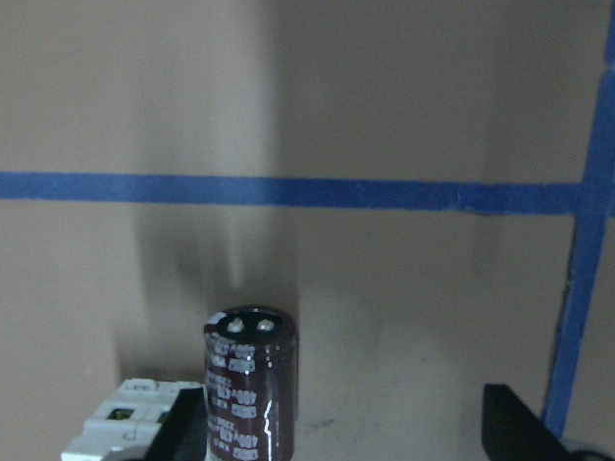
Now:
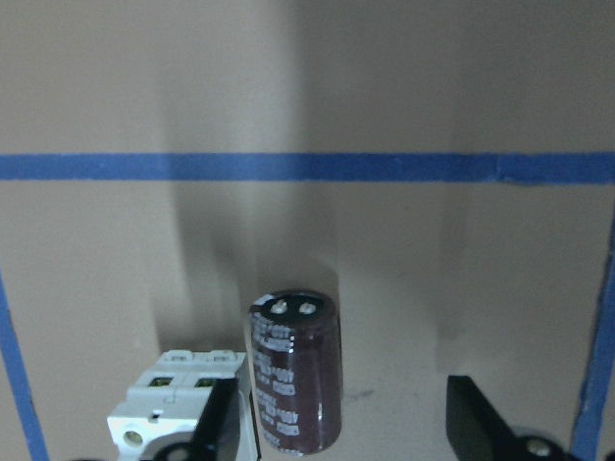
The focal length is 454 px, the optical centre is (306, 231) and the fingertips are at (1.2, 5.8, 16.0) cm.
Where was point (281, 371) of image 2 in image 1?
[242, 393]
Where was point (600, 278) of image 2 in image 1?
[558, 307]
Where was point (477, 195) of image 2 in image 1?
[438, 223]
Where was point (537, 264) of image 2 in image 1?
[498, 290]
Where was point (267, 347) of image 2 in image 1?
[228, 369]
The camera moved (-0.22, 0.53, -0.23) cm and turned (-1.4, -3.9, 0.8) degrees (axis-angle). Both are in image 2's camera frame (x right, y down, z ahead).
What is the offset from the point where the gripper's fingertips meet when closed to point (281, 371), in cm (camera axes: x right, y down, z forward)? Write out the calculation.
Same point in image 1: (242, 393)
Lens distortion: small
Corrected for the turn = (242, 393) rotated by (1.4, 3.9, -0.8) degrees = (276, 380)
Shift in y = 380 - 371 = 9 px, too small to triangulate
Depth ≈ 16.2 cm
Right of the camera = (x - centre x) × depth / focal length = (281 - 306) × 16.2 / 454 = -0.9 cm
Down from the camera = (y - centre y) × depth / focal length = (371 - 231) × 16.2 / 454 = 5.0 cm
From the fingertips = (right, down, depth) - fingertips = (-0.9, 5.0, 16.2) - (1.2, 5.8, 16.0) = (-2.1, -0.8, 0.2) cm
Between the fingers? maybe
